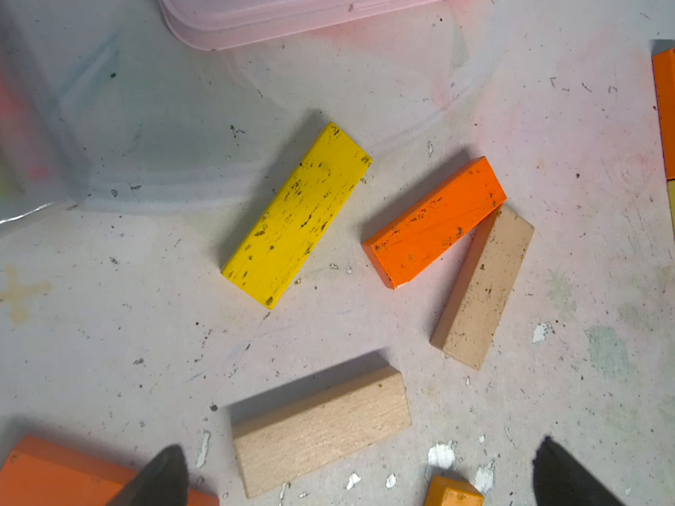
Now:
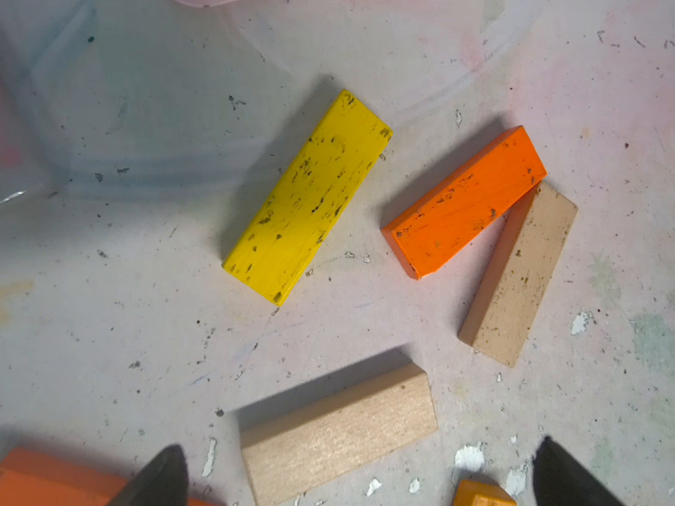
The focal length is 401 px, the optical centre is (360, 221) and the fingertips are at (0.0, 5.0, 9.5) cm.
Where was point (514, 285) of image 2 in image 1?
[479, 295]
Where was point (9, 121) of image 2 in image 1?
[40, 143]
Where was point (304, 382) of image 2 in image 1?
[291, 381]
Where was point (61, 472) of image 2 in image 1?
[68, 458]
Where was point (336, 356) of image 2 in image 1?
[320, 357]
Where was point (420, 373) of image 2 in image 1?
[396, 373]
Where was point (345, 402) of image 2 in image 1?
[328, 398]
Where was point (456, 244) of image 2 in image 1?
[427, 258]
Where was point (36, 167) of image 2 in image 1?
[61, 182]
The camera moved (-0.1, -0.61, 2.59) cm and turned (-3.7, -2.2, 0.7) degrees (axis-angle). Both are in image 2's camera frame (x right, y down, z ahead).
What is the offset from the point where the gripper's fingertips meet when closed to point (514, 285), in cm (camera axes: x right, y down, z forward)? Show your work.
In image 1: (479, 295)
Lens distortion: small
With the camera's turn undone = (479, 295) rotated by (3.7, 2.2, -0.7) degrees = (495, 268)
Disparity in x = 495 - 514 = -19 px
Pixels from centre = 495 - 360 = 135 px
Depth = (focal length * move right - pixels from centre * move ahead) / disparity = (401 * (-0.1) - 135 * 2.59) / (-19) = (-40.1 - 349.65) / (-19) = -389.75 / (-19) = 20.5 cm
Right of the camera: about 7.9 cm
Down from the camera: about 3.0 cm
Offset = (right, down, depth) - fingertips = (7.9, 3.0, 20.5) - (0.0, 5.0, 9.5) = (7.9, -2.0, 11.0) cm
Would the fingertips close on that exact spot? no
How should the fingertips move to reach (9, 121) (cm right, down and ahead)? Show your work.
In image 1: (40, 143)
Lens distortion: small
With the camera's turn undone = (40, 143) rotated by (3.7, 2.2, -0.7) degrees = (59, 122)
Disparity in x = 59 - 9 = 50 px
Pixels from centre = 59 - 360 = -301 px
Depth = (focal length * move right - pixels from centre * move ahead) / disparity = (401 * (-0.1) - (-301) * 2.59) / 50 = (-40.1 - (-779.59)) / 50 = 739.49 / 50 = 14.8 cm
Right of the camera: about -12.9 cm
Down from the camera: about -3.5 cm
Offset = (right, down, depth) - fingertips = (-12.9, -3.5, 14.8) - (0.0, 5.0, 9.5) = (-12.9, -8.5, 5.3) cm
Would the fingertips close on that exact spot? no
